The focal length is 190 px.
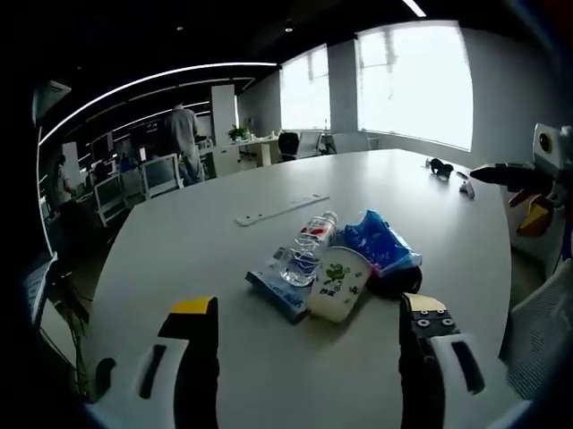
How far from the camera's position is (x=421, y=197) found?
0.582 meters

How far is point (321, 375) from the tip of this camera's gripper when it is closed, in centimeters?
12.8

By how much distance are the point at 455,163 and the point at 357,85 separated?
1787 mm

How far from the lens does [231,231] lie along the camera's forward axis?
432mm

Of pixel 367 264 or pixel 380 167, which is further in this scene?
pixel 380 167

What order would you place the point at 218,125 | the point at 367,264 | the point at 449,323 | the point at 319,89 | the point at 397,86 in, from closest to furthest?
1. the point at 449,323
2. the point at 367,264
3. the point at 397,86
4. the point at 319,89
5. the point at 218,125

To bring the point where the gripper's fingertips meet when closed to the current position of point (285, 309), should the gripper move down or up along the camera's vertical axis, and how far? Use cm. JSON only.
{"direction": "down", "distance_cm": 7.0}

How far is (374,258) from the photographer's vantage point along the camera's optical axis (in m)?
0.283

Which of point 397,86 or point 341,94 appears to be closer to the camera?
point 397,86

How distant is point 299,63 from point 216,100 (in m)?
2.673

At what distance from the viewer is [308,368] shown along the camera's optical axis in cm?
16.5

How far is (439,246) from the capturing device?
0.338 m

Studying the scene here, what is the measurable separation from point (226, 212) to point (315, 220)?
320 millimetres

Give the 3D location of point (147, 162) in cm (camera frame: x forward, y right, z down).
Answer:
(140.5, -163.3, -60.5)

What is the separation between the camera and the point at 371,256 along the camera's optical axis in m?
0.288

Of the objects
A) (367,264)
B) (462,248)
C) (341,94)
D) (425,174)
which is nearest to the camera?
(367,264)

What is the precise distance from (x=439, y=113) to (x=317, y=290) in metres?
2.461

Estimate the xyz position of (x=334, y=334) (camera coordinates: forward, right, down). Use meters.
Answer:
(0.204, 0.039, 0.144)

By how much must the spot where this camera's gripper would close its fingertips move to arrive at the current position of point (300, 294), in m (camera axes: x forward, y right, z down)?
(0.135, -0.002, 0.058)

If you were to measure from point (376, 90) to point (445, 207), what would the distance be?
2.472m

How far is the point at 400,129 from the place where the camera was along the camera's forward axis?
6.768 ft

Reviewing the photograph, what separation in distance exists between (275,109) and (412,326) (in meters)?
4.981

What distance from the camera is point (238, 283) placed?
0.941ft

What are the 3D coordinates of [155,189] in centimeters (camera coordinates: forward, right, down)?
(157.3, -160.9, -33.6)

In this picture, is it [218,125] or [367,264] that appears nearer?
[367,264]

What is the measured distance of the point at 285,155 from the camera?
2546 mm

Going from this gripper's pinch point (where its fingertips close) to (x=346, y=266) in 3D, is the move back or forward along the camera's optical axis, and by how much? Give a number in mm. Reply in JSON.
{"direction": "forward", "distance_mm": 98}
